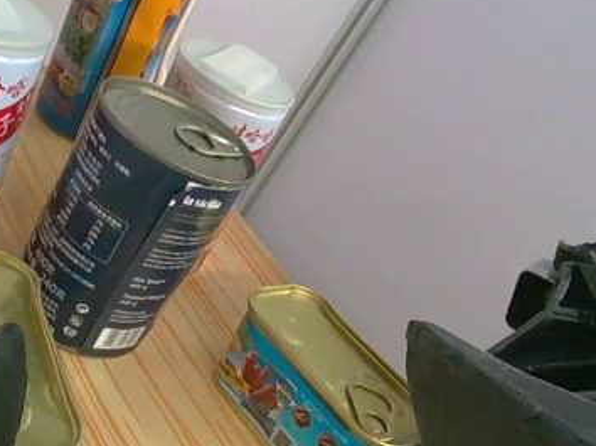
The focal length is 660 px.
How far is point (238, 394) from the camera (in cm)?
31.6
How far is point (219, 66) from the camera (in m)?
0.327
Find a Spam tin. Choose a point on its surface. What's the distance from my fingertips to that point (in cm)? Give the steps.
Where the fingertips would meet: at (214, 340), depth ≈ 14.9 cm
Spam tin: at (329, 408), depth ≈ 27.6 cm
Forward = object depth − fingertip depth = 27.6 − 14.9 = 12.7 cm
Right of the fingertips ≈ 4.6 cm
Down from the fingertips ≈ 4.4 cm
Total distance = √(forward² + right² + down²) = √(12.7² + 4.6² + 4.4²) = 14.2 cm
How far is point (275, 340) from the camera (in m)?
0.293
